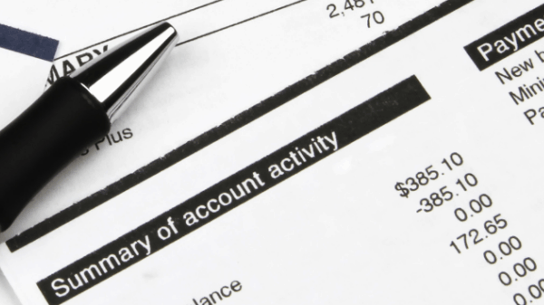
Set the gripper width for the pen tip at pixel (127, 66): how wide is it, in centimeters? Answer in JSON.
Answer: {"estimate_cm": 0.7}
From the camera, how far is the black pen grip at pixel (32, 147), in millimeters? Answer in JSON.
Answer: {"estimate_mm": 206}
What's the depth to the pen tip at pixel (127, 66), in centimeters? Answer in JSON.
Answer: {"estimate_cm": 20.9}
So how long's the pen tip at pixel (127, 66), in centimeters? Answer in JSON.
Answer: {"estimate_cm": 1.7}
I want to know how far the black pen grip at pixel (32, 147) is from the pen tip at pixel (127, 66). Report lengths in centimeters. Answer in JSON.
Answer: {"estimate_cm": 2.0}
